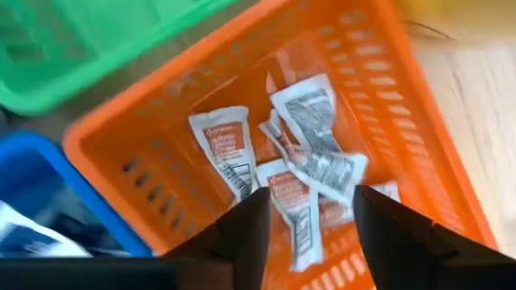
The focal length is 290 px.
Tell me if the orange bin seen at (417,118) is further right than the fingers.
Yes.
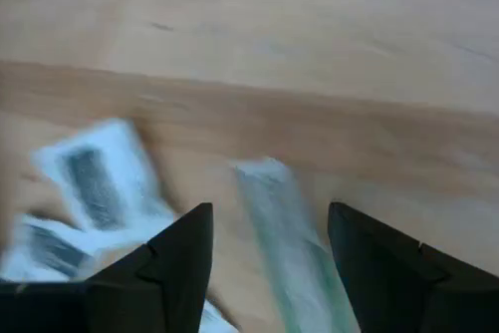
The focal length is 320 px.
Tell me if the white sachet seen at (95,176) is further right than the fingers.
No.
